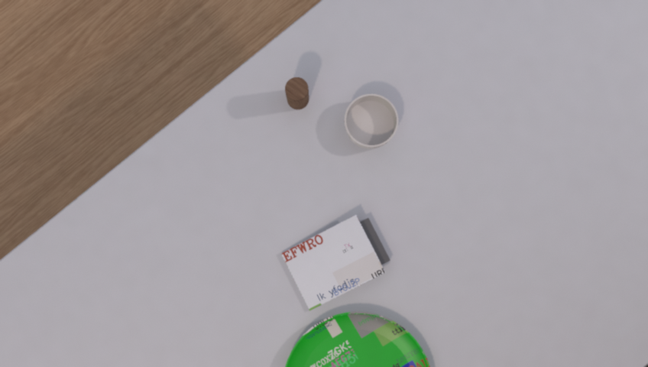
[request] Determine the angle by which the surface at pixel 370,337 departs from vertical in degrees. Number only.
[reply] 90
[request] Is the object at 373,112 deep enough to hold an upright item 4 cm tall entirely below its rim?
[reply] No
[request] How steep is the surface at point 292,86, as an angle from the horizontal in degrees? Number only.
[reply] 0
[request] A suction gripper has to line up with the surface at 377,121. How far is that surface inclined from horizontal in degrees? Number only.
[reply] 0
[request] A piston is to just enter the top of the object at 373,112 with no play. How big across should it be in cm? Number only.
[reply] 6
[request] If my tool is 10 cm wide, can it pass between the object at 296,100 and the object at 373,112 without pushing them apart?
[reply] No
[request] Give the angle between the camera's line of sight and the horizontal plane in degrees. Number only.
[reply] 83
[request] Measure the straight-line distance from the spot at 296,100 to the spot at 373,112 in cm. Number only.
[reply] 10
